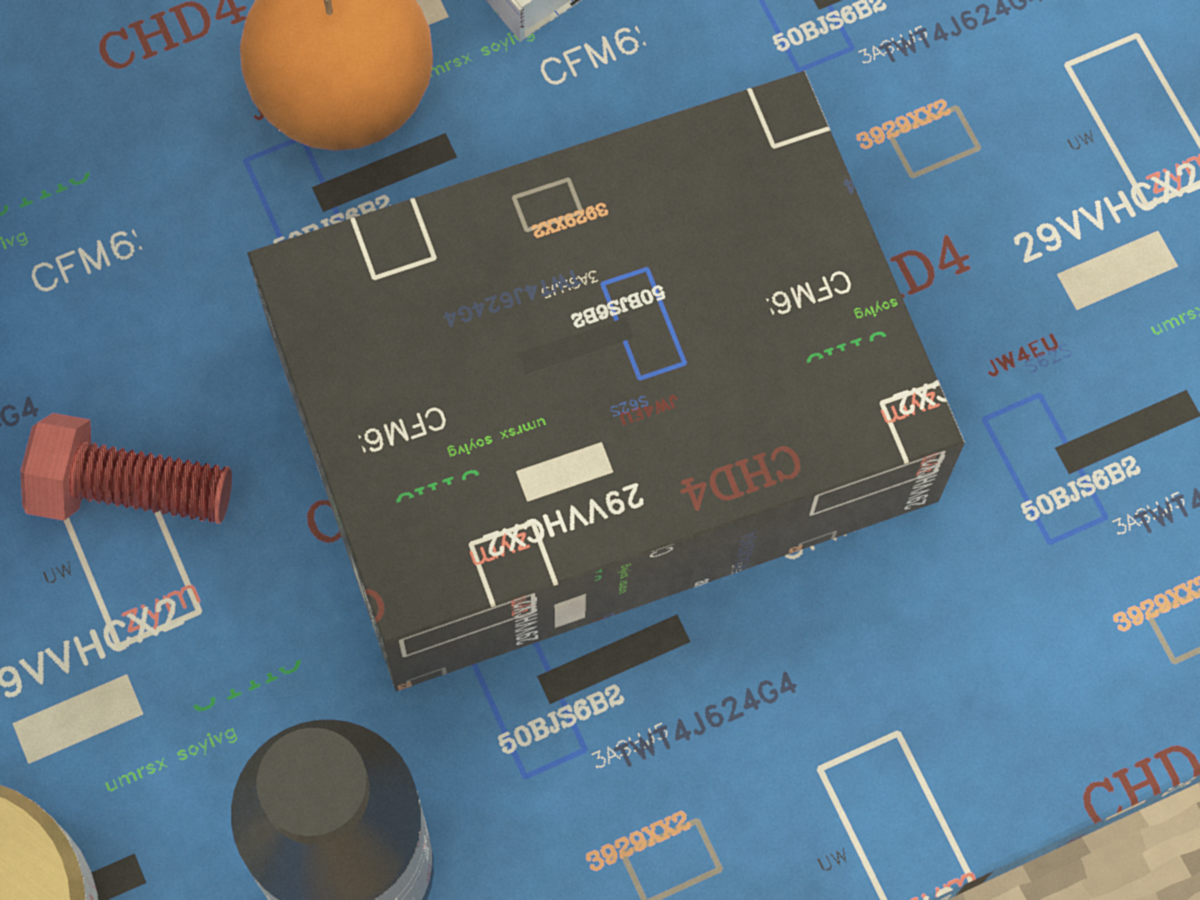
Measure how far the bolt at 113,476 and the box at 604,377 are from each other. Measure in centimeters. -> around 16.8 cm
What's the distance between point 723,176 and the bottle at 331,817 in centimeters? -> around 26.5 cm
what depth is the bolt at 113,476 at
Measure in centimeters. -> around 87.6 cm
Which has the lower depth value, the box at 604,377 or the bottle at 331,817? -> the bottle
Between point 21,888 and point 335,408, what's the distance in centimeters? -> around 17.8 cm
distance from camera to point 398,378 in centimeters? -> around 84.4 cm
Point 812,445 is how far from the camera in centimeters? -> around 83.9 cm
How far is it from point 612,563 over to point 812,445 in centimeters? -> around 7.4 cm
